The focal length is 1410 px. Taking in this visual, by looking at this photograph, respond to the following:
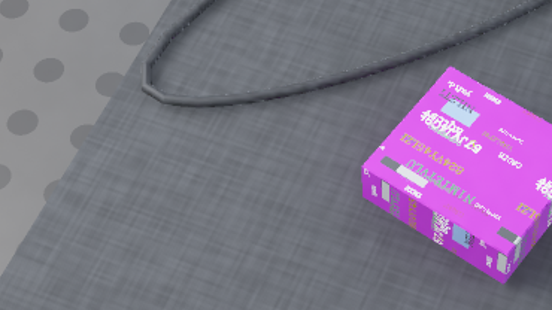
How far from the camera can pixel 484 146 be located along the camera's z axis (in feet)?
2.204

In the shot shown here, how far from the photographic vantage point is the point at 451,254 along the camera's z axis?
26.51 inches

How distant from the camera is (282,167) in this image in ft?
2.322

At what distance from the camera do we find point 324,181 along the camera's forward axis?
0.702 metres

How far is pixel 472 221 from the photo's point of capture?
2.131 ft

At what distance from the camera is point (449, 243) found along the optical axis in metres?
0.668

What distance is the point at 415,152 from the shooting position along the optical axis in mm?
673

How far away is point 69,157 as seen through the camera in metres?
0.721
